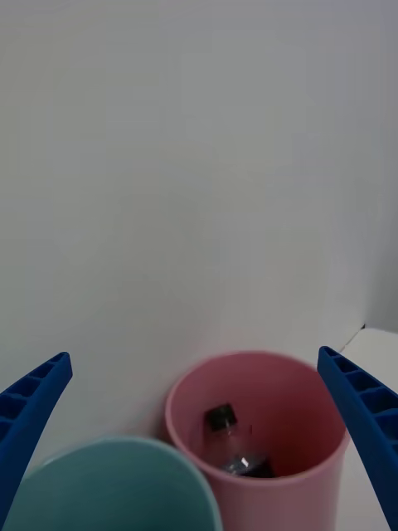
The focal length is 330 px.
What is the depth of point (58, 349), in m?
0.246
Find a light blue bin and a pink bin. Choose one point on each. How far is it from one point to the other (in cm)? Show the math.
Light blue bin: pixel (120, 484), depth ~ 27.1 cm
Pink bin: pixel (304, 437), depth ~ 34.8 cm
Offset across the image ~ 18.0 cm
Depth offset = 34.8 - 27.1 = 7.7 cm
Total distance = sqrt(offset across the image**2 + depth offset**2) = sqrt(18.0**2 + 7.7**2) = 19.6 cm
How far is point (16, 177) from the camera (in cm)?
20.6
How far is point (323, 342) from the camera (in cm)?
63.2
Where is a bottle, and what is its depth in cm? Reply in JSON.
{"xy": [224, 443], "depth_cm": 37.8}
